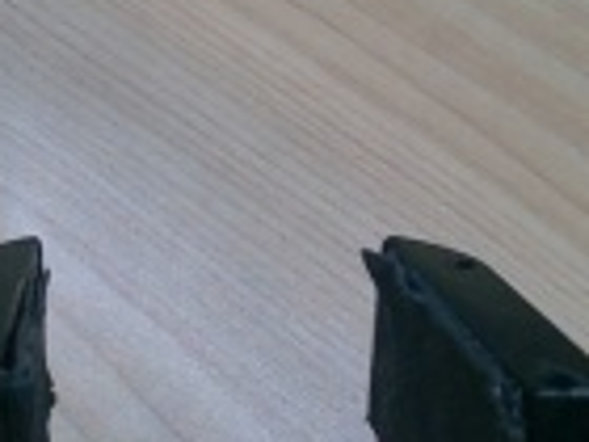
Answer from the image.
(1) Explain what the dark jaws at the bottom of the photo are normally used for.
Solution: They are normally used for gripping and holding objects.
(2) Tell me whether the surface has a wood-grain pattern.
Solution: Yes, it does.
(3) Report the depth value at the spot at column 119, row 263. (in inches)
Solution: 7.0 inches
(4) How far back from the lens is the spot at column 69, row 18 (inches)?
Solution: 8.3 inches
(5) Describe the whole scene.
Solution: Two dark gripper fingers reach in from the lower left and lower right, spread apart over a pale, streaked surface. Nothing is held between them, and no other objects are in view. The image is somewhat blurry, with a brighter patch of light toward the left.
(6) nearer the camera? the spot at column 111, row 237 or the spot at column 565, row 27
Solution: the spot at column 111, row 237
